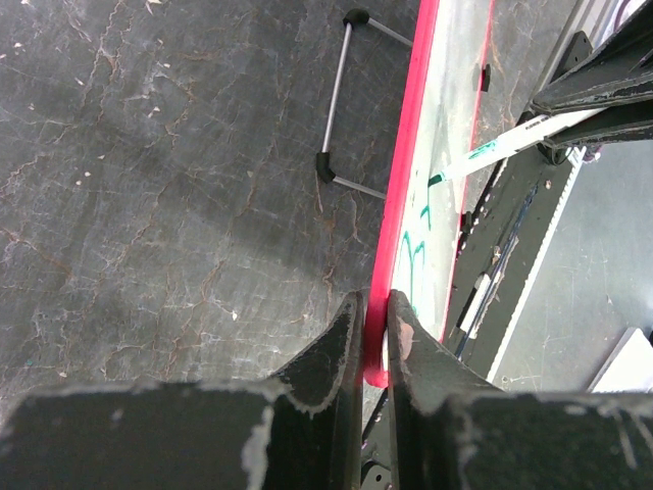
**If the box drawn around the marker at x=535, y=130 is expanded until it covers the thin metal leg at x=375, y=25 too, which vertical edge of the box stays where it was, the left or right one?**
right

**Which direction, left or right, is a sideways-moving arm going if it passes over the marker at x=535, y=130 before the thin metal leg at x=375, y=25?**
left

